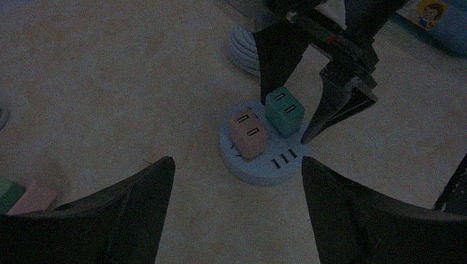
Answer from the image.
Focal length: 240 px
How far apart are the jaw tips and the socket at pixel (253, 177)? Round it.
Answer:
12 centimeters
